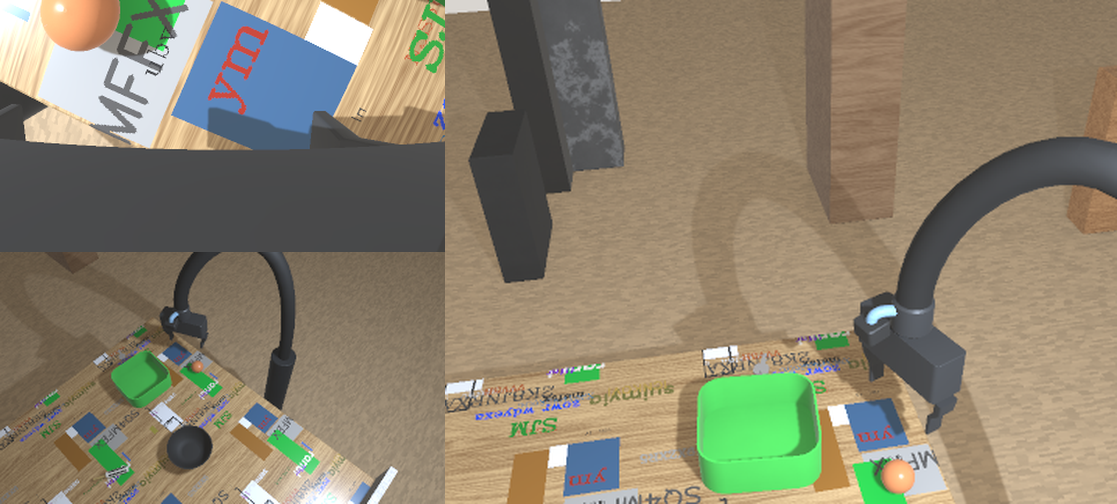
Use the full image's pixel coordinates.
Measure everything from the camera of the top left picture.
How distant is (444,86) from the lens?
0.217 m

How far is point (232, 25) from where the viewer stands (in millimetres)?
201

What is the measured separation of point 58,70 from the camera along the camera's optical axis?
8.09 inches

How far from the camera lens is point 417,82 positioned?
0.707ft

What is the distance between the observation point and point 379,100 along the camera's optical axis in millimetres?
218

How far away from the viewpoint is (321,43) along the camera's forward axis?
0.206 metres

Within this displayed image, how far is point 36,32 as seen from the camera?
0.650 feet

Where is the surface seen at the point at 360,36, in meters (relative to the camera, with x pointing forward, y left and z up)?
(0.206, -0.082, 0.051)

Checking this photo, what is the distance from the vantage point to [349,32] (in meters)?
0.205

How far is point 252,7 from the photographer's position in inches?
7.83
